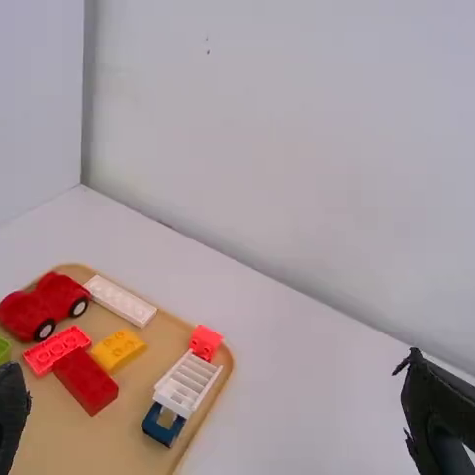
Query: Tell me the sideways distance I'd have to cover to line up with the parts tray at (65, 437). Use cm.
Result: Left 13.6 centimeters
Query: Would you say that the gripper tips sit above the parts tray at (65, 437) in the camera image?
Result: Yes
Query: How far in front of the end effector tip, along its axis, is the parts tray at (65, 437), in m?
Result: 0.167 meters
